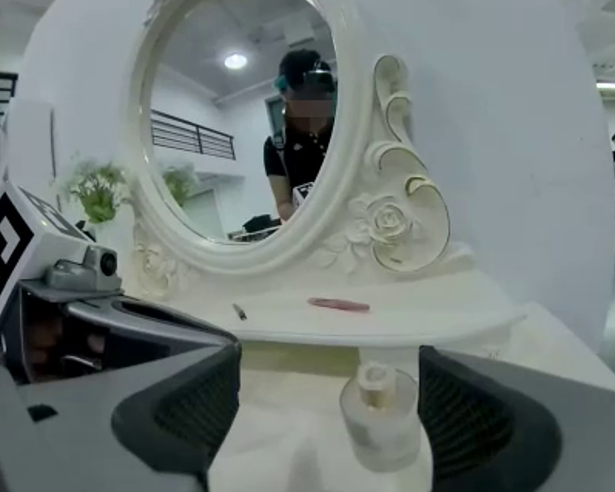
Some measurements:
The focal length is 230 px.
Q: What's the depth of the container at (x=384, y=417) in this frame? (in inches)
A: 5.8 in.
Q: I'm trying to figure out if the spot at pixel (x=117, y=306) or the spot at pixel (x=333, y=190) is closer to the camera. Which?
A: The spot at pixel (x=117, y=306).
Q: Estimate the distance from the camera to the spot at pixel (x=514, y=88). (in inches)
A: 9.1 in.
Q: What's the z-distance of the spot at pixel (x=164, y=102) from the camera? (in inches)
A: 132.4 in.
Q: how about the spot at pixel (x=227, y=158), is it farther than 77 in from the camera
Yes or no?
A: Yes.
Q: Does the spot at pixel (x=473, y=262) sit beyond the 4.9 in mark from the camera? Yes or no?
A: Yes.
Q: What's the depth to the spot at pixel (x=313, y=444)? (in inches)
A: 8.0 in.
